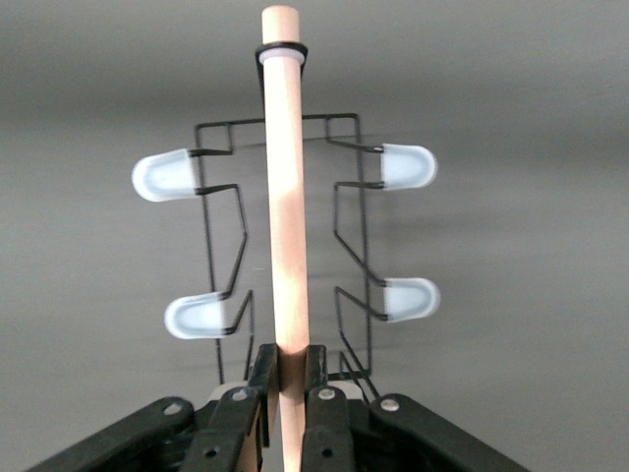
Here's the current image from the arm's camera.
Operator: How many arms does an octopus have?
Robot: An octopus has eight arms.
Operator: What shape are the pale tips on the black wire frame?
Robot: Flattened with rounded ends
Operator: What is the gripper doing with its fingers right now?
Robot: It has its fingers closed around a light wooden rod.
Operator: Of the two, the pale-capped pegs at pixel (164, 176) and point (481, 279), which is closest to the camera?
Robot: The pale-capped pegs at pixel (164, 176)
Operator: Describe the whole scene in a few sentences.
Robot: A black gripper is at the bottom of the view with a pale wooden rod standing upright between its fingers. Behind the rod is a bent black wire rack with four whitish, translucent tips, two on each side. The background is a plain grey surface.
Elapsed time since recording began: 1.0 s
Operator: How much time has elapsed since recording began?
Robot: 1.0 s has elapsed since recording began.
